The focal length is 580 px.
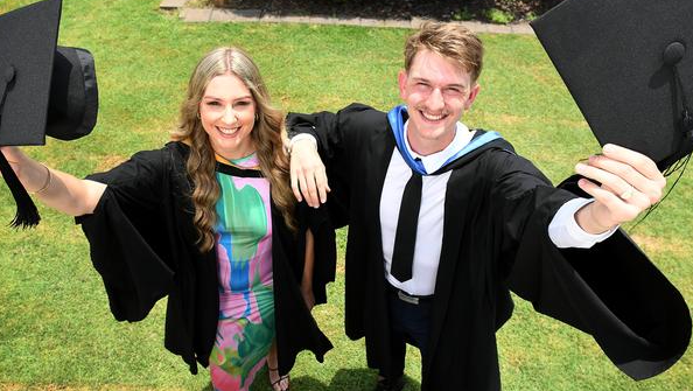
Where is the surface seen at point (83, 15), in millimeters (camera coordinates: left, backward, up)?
(3343, -7458, 2284)

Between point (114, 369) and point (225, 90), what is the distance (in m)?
2.19

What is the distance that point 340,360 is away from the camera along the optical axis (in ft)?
12.4

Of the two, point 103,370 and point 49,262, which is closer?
point 103,370

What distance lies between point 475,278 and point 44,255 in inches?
135

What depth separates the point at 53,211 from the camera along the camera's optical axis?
4743 millimetres

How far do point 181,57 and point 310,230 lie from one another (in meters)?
4.62

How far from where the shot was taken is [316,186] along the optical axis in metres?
2.41

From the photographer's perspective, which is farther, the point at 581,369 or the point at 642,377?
the point at 581,369

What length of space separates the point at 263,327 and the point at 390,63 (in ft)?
14.9

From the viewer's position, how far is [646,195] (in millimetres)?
1501

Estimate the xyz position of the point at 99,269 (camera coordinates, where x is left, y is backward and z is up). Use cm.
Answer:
(108, -257, -32)

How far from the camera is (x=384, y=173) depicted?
244cm

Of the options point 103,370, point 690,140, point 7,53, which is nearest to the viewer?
point 690,140

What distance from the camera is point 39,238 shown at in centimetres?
451

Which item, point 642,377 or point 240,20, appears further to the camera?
point 240,20

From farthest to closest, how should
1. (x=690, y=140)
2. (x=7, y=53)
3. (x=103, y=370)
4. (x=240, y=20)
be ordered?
(x=240, y=20), (x=103, y=370), (x=7, y=53), (x=690, y=140)

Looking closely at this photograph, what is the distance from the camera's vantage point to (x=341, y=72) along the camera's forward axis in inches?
258

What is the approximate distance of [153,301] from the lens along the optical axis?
8.99 feet

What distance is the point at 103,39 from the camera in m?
7.01

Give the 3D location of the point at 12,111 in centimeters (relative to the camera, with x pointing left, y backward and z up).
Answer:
(117, -206, 29)

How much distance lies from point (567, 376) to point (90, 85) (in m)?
3.16

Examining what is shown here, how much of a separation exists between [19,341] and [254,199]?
7.60 feet
